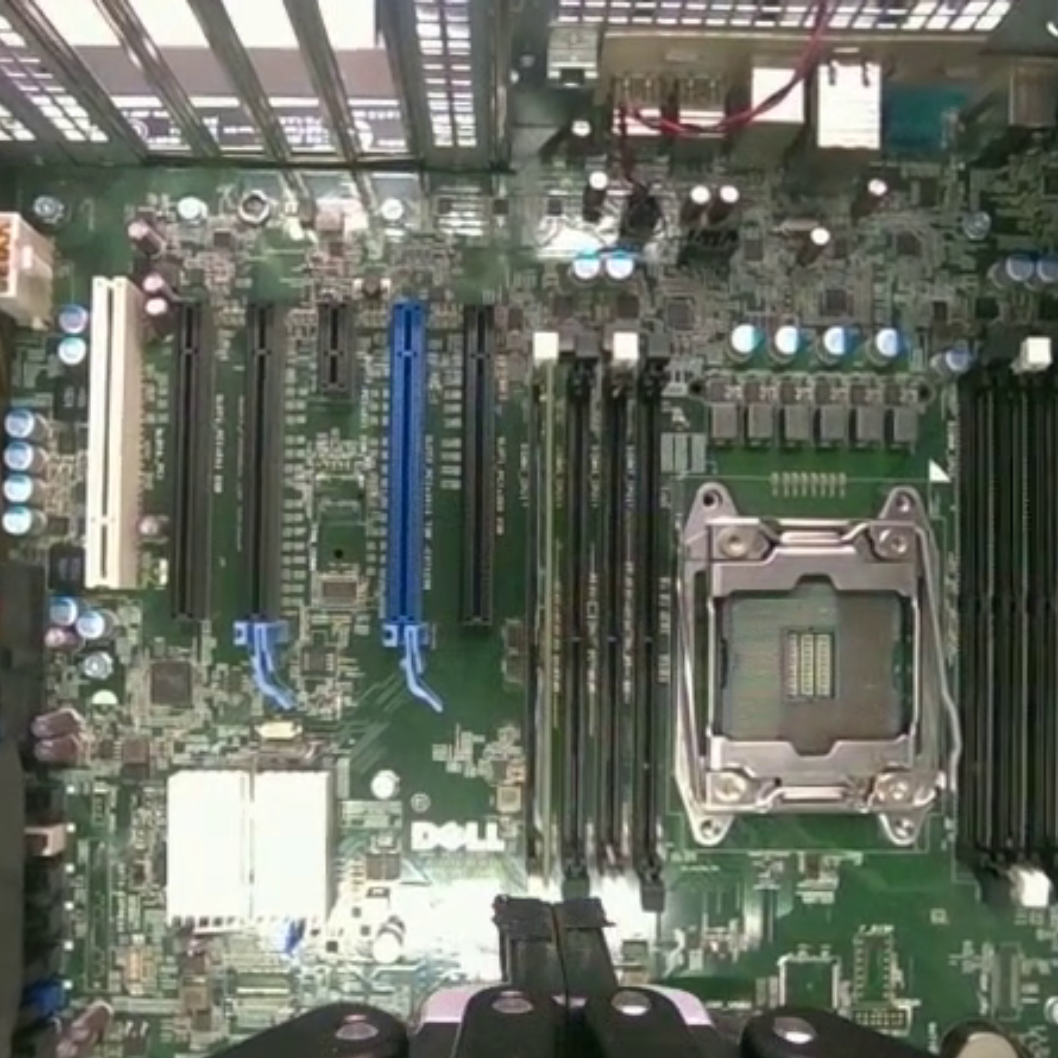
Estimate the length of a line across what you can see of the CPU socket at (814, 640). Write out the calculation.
Actual size ≈ 8.3 cm
Edge pixels: (814, 519), (814, 811)
Size in pixels = 811 - 519 = 292 px
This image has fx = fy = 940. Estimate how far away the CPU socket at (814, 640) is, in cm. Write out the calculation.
Distance from the camera = focal length · actual size / size in pixels = 940 · 8.3 / 292 = 26.7 cm
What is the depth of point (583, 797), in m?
0.266
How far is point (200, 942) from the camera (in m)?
0.266
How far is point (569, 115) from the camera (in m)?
0.267
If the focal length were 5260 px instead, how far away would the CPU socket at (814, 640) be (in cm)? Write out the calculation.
Distance from the camera = focal length · actual size / size in pixels = 5260 · 8.3 / 292 = 149.5 cm
